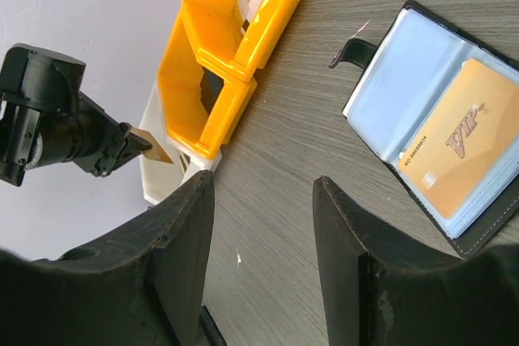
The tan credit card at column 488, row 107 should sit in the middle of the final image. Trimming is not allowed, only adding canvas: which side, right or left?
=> right
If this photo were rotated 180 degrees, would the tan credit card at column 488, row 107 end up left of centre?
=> yes
